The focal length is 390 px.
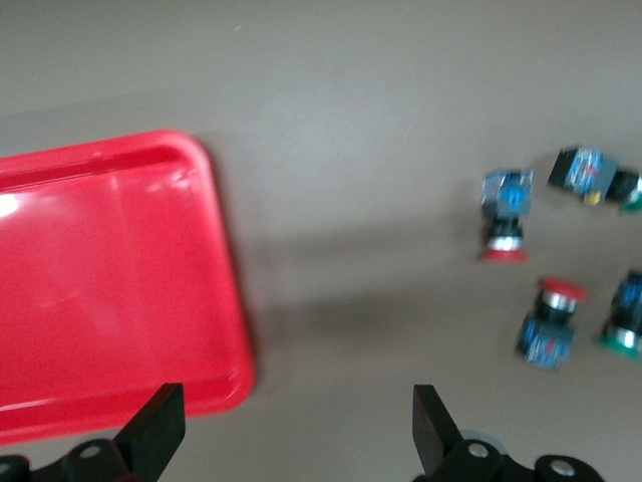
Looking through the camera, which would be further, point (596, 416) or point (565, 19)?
point (596, 416)

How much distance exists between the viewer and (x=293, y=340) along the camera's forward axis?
1.275 feet

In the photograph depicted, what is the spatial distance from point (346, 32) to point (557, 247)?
0.282m

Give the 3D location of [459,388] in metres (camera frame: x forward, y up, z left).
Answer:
(0.394, -0.145, -0.138)

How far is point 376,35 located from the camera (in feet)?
1.134

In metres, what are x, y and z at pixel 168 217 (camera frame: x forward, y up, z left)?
(0.369, 0.027, 0.149)

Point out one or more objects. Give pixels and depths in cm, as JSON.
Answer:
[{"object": "red tray", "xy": [101, 291], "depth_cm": 38.2}, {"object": "red buttons", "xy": [507, 216], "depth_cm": 33.6}]

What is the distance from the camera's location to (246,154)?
0.362 metres

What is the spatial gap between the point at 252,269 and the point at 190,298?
6.9cm

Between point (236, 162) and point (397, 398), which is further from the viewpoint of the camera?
point (397, 398)

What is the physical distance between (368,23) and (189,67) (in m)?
0.166

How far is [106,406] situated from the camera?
1.271 feet

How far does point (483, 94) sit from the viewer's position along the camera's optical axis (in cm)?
35.2

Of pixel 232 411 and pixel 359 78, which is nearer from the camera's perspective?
pixel 359 78

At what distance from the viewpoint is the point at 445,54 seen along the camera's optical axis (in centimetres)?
34.7

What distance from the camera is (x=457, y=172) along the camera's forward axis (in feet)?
1.191

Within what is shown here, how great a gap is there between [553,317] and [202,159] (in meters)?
0.351

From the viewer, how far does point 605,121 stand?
1.162ft
